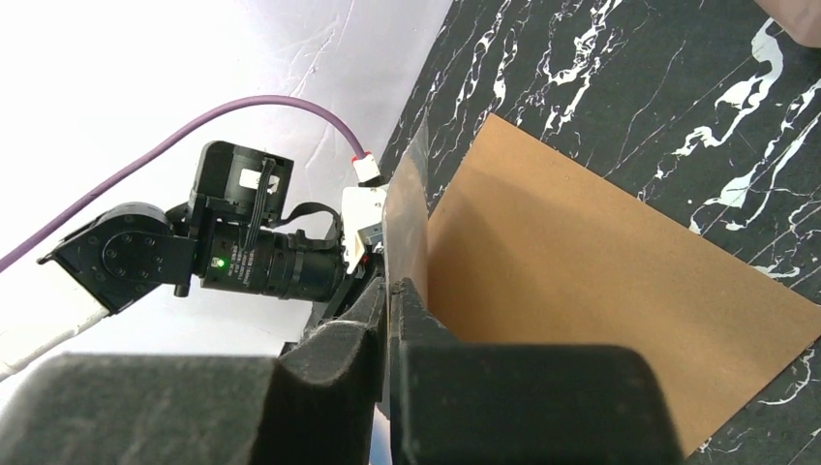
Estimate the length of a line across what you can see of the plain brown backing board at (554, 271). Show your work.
Real span ≈ 30.5 cm
Opposite edges: (438, 204), (758, 391)
Span in the image = √((758 − 438)² + (391 − 204)²) = 371 px
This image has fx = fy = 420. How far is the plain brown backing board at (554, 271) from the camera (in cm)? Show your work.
Depth = focal length × real span ÷ span in the image = 420 × 30.5 ÷ 371 = 34.5 cm
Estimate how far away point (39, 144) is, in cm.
44.2
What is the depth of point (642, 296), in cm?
26.2
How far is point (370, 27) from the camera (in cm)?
53.2
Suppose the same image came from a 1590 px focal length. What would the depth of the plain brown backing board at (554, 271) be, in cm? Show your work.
Depth = focal length × real span ÷ span in the image = 1590 × 30.5 ÷ 371 = 130.7 cm
